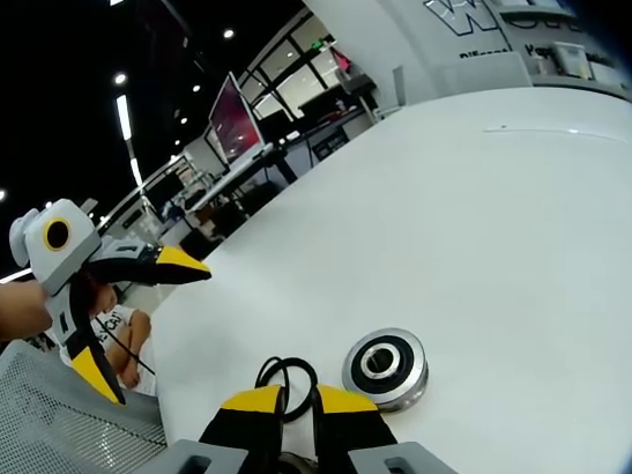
Do you think pixel 188,367 or pixel 341,200 is closer to the camera?
pixel 188,367

Need the farther of pixel 334,306 and pixel 346,408 from the camera.
pixel 334,306

Under 200 millimetres from the camera, pixel 486,283?
yes

I need to know which of pixel 113,395 and pixel 489,243 is farther from the camera.
pixel 489,243

